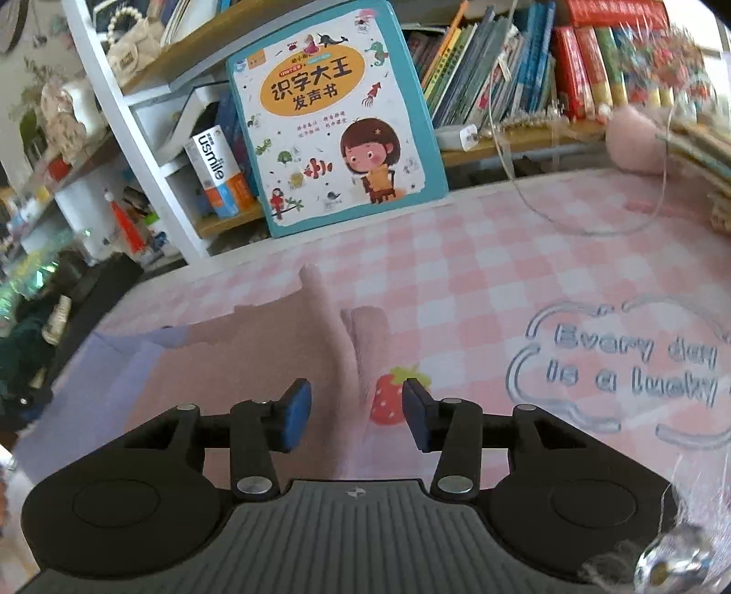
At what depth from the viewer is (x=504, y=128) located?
1.200 feet

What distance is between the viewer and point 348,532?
1.79 inches

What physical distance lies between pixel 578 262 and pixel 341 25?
1.234 feet

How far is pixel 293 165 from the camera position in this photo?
40.8 centimetres

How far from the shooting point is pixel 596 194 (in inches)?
10.49

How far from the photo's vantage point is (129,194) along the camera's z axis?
652mm

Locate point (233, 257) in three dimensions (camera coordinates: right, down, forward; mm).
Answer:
(-171, -67, 466)

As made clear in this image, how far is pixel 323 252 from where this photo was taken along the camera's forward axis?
36.7 cm

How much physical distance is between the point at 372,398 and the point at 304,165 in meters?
0.323

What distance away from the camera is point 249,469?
0.060 meters

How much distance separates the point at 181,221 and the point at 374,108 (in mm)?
346

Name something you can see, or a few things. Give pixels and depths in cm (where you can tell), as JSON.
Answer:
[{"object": "pink checked tablecloth", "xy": [480, 273], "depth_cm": 24.3}, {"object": "pink cloth", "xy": [274, 361]}]

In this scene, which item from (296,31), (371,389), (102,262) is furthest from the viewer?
(102,262)

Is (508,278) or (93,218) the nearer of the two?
(508,278)

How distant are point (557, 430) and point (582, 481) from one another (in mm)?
23

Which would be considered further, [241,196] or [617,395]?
[241,196]

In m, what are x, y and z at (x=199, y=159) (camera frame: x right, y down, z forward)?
(-0.228, -0.216, 0.438)

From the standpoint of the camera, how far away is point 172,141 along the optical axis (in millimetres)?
438
